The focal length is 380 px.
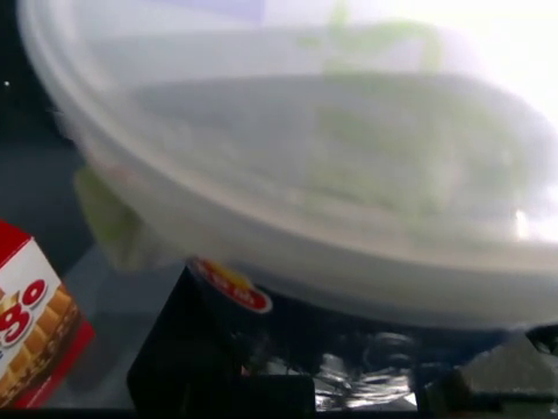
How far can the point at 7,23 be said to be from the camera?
353mm

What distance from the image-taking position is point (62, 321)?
23.9 cm

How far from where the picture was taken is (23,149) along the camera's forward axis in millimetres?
370

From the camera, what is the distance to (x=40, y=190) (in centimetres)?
34.1

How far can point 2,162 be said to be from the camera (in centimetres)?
35.9

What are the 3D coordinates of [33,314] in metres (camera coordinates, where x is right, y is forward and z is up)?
(-0.135, 0.208, -0.058)

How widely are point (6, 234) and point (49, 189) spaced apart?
178mm

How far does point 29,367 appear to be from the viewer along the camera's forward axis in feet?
0.732

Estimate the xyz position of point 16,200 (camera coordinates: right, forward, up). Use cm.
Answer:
(-22.9, 33.4, 0.8)

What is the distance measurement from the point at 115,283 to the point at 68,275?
3.7 centimetres

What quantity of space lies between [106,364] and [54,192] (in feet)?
0.549

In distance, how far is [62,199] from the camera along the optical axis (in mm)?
337

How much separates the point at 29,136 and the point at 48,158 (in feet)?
0.128

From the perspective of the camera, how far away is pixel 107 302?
0.948 feet

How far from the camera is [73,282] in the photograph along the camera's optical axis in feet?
0.963

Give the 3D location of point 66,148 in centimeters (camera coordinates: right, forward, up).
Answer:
(-20.9, 37.6, 6.0)
